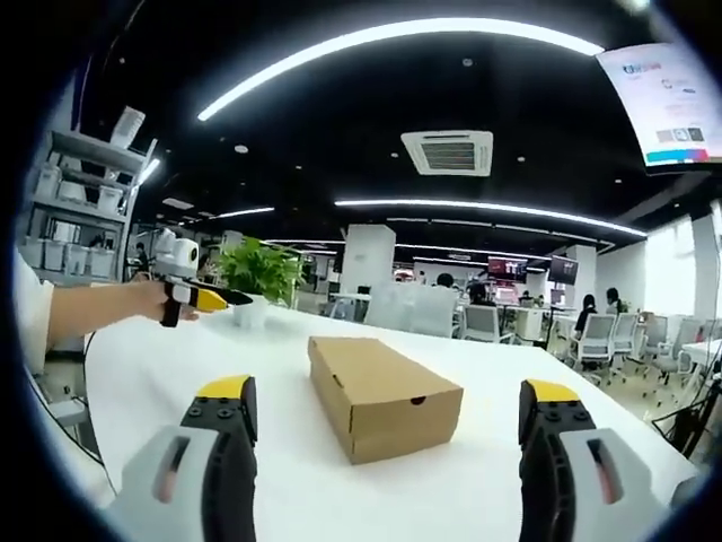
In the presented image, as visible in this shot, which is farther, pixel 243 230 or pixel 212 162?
pixel 243 230

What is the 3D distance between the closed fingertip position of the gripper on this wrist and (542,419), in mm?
84

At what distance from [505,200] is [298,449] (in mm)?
4243

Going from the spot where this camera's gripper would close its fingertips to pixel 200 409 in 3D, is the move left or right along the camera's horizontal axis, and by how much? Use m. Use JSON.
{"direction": "left", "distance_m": 0.081}

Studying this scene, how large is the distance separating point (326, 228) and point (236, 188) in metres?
2.375

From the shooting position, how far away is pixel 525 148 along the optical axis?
211.2 cm

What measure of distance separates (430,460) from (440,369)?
393mm

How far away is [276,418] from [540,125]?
288.0cm

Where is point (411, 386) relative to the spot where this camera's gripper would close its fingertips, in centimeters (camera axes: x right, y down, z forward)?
(2.9, 8.9, 15.5)

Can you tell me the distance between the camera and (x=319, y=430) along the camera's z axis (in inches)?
11.18

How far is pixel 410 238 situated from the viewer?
543.9 cm

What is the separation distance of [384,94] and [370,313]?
1.993 meters

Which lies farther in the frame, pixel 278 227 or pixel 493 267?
pixel 278 227

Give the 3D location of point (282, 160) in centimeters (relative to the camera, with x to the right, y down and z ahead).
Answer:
(-146.1, -171.5, 307.4)

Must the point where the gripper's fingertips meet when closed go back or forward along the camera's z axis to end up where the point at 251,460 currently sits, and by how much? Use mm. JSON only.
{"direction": "back", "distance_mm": 71}

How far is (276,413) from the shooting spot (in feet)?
0.999

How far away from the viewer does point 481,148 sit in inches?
82.81

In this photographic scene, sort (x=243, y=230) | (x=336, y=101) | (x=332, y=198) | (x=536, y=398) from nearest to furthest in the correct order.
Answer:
(x=536, y=398) < (x=336, y=101) < (x=332, y=198) < (x=243, y=230)

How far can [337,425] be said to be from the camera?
26.5 centimetres

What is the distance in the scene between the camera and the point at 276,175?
352.2cm

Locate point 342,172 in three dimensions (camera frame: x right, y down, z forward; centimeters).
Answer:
(-57.3, -157.8, 339.2)

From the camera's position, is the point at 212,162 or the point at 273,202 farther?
the point at 273,202

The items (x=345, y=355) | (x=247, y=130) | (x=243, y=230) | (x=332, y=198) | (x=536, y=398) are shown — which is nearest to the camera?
(x=536, y=398)

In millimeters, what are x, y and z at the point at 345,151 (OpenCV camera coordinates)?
(-451, -1635, 2845)

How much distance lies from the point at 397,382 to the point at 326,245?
208.28 inches

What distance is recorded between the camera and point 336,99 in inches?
74.35

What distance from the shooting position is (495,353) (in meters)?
0.800
